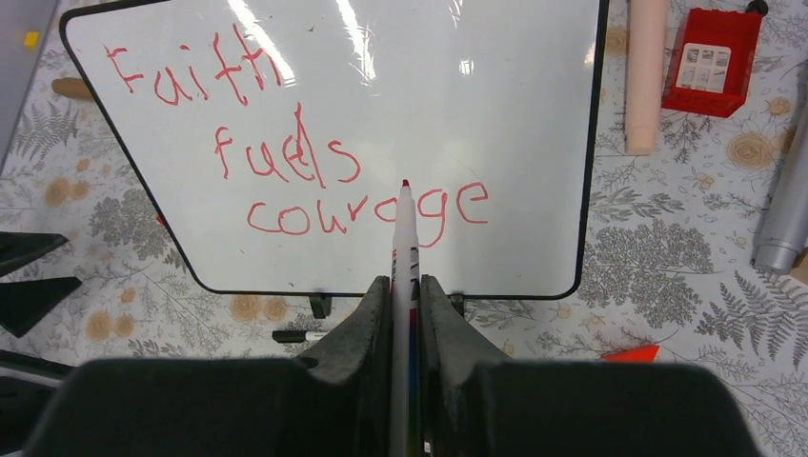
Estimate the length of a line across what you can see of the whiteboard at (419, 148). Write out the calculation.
Physical size ≈ 41.4 cm
Endpoints: (124, 148), (592, 148)
Size in the image = 592 − 124 = 468 px
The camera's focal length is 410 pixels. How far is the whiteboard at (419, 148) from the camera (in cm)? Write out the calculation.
Distance = focal length × physical size / size in the image = 410 × 41.4 / 468 = 36.3 cm
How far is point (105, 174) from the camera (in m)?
0.582
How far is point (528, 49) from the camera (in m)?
0.277
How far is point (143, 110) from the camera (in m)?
0.359
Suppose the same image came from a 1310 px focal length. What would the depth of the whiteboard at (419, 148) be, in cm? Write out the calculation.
Distance = focal length × physical size / size in the image = 1310 × 41.4 / 468 = 115.9 cm
